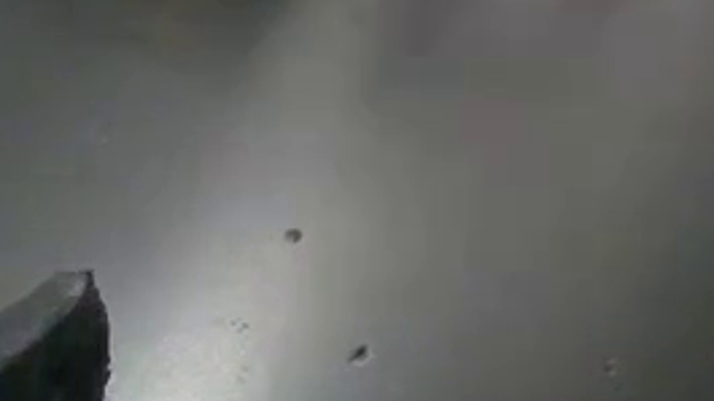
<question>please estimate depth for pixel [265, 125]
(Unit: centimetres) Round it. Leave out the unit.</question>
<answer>31</answer>
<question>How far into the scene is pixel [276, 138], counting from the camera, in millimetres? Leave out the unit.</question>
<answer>309</answer>
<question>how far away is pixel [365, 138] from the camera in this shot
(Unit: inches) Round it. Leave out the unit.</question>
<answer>12</answer>
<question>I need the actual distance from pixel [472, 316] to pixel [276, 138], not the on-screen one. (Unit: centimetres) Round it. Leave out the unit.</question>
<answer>9</answer>
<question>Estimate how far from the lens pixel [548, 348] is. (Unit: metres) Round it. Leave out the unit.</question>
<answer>0.28</answer>
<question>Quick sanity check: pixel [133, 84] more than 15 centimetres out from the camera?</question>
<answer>yes</answer>
